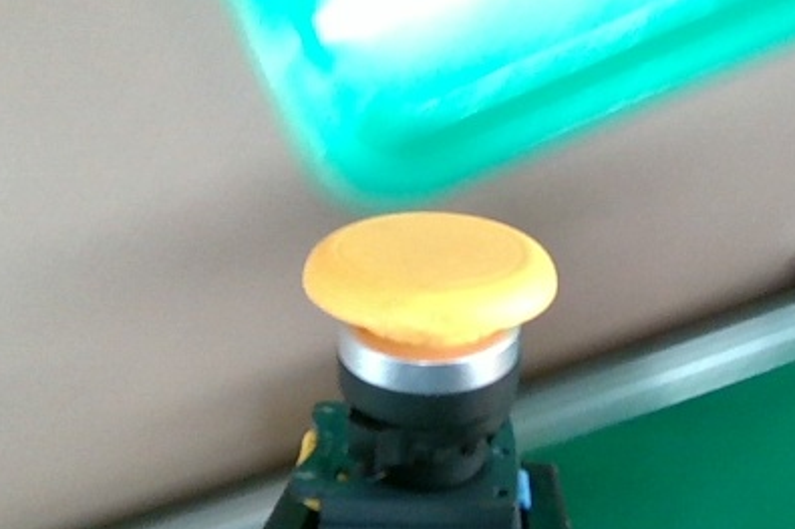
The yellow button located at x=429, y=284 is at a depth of 13 centimeters.
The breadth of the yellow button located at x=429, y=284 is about 4 centimeters.
